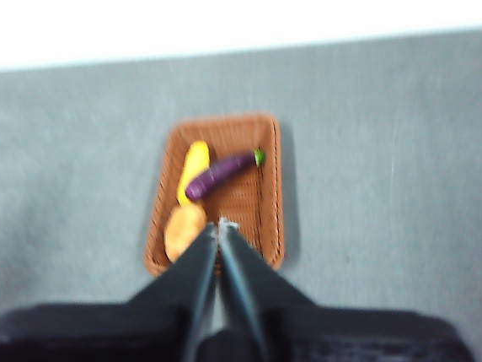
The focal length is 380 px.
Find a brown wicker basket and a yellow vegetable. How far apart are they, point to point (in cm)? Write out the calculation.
Brown wicker basket: pixel (249, 199), depth ~ 60.8 cm
Yellow vegetable: pixel (187, 220), depth ~ 52.8 cm
Difference in the image plane ~ 9.3 cm
Depth difference = 60.8 - 52.8 = 8.0 cm
Straight-line distance = sqrt(difference in the image plane**2 + depth difference**2) = sqrt(9.3**2 + 8.0**2) = 12.3 cm
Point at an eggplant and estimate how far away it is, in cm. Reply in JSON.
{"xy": [225, 168], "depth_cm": 57.9}
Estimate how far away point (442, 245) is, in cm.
52.1
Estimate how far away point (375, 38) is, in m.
0.82
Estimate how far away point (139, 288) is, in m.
0.56
